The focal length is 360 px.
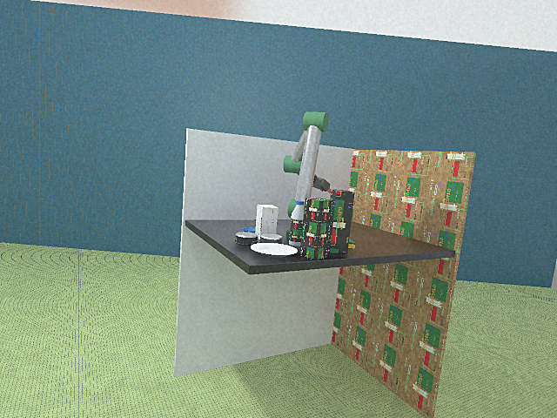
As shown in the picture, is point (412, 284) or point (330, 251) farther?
point (412, 284)

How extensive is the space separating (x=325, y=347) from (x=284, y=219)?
2.946ft

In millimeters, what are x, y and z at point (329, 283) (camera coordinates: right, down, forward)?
(317, 464, 2220)

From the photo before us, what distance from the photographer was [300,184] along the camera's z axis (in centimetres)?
147.1

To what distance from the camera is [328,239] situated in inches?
48.60

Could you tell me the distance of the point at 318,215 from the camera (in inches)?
46.43

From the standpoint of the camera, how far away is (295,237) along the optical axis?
137.6 centimetres

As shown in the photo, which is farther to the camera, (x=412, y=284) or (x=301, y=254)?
(x=412, y=284)

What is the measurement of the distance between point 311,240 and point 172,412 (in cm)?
104.4

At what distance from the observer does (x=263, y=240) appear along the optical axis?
1.33m

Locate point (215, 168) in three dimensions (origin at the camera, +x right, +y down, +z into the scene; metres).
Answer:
(-0.309, -0.198, 1.746)

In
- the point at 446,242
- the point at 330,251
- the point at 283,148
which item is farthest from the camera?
the point at 283,148

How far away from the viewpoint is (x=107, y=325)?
228.3cm

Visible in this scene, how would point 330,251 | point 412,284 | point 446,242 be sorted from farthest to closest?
point 412,284, point 446,242, point 330,251

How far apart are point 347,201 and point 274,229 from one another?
32.2 centimetres

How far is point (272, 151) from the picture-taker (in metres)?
1.88

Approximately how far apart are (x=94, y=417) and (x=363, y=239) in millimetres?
1380

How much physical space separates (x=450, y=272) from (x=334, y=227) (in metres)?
0.65

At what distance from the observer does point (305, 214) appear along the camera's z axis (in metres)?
1.22

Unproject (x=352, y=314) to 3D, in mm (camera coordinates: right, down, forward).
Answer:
(445, 632, 2129)

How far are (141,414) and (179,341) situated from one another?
0.35 m

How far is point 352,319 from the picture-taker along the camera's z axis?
2.13m
